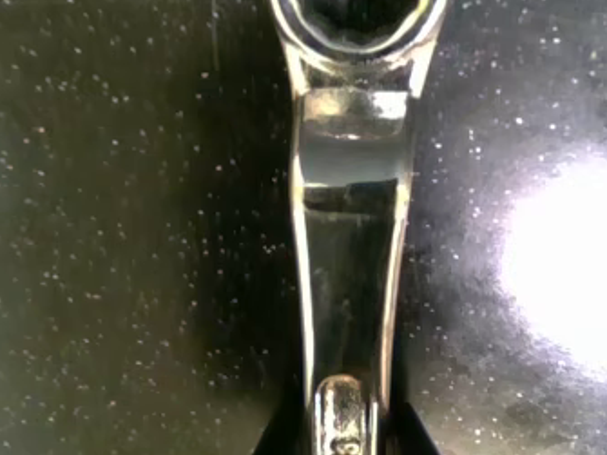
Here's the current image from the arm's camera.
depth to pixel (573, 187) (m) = 0.085
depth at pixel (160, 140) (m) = 0.087
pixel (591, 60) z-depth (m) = 0.081
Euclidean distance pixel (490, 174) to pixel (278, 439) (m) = 0.050
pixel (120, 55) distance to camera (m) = 0.084
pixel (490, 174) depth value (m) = 0.087
